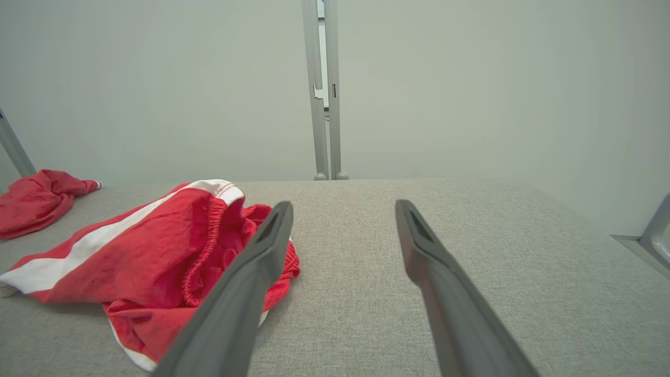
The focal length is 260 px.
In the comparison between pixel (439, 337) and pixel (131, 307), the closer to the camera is pixel (439, 337).
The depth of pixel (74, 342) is 8.2 inches.
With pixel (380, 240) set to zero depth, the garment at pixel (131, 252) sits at -4.5 inches.
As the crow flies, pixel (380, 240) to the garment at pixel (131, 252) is 9.5 inches.
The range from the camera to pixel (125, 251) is 7.8 inches.
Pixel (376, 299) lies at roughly 9.4 inches from the camera.
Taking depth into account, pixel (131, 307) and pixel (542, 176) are 40.0 inches apart.
